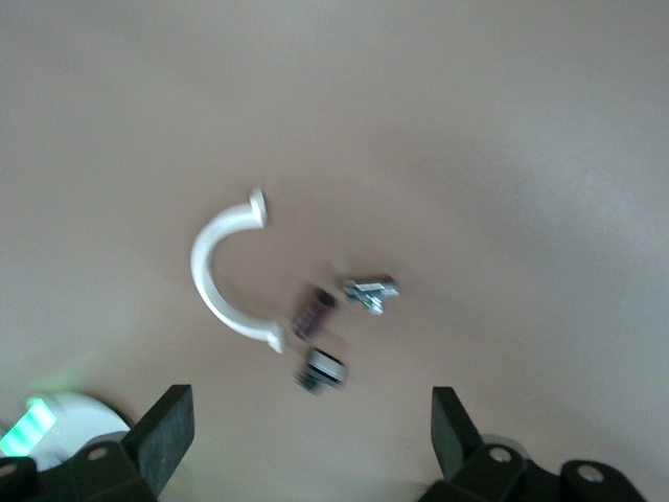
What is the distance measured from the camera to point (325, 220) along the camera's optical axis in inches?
17.83

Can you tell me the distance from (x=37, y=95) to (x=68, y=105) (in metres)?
0.033

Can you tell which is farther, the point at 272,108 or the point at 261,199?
the point at 261,199

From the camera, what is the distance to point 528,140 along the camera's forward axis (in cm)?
39.5

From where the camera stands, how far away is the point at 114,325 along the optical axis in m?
0.552

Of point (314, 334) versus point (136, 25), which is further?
point (314, 334)

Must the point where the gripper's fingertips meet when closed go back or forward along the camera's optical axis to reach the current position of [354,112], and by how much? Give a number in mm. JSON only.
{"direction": "forward", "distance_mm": 236}

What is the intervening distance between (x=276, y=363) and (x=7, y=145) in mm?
407

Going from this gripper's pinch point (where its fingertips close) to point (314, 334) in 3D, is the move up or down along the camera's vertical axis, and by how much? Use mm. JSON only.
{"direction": "down", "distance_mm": 39}

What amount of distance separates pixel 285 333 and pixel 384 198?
0.220 meters

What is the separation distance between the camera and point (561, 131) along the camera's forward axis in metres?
0.388

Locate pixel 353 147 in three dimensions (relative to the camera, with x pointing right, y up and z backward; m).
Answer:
(0.016, 0.110, -0.415)

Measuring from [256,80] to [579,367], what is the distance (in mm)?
508

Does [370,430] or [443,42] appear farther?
[370,430]

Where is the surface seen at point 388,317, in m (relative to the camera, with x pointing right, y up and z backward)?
(0.062, -0.076, -0.501)

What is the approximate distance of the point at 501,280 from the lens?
0.464 m

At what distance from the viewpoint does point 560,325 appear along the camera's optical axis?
48.2 cm

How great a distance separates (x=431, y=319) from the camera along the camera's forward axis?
49.6cm

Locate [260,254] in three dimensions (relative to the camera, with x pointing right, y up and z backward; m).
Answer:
(-0.091, 0.001, -0.481)

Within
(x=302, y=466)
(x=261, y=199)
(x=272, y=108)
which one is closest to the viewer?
(x=272, y=108)

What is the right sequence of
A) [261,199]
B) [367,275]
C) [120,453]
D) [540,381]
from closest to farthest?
[120,453] < [261,199] < [367,275] < [540,381]

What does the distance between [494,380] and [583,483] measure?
1.551 feet

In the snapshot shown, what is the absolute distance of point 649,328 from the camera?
472 millimetres

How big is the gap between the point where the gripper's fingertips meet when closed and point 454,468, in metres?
0.062

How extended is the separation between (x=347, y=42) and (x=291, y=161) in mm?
127

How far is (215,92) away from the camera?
405 mm

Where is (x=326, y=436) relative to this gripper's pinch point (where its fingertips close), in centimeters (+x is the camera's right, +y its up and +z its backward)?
(-0.6, -20.9, -44.0)
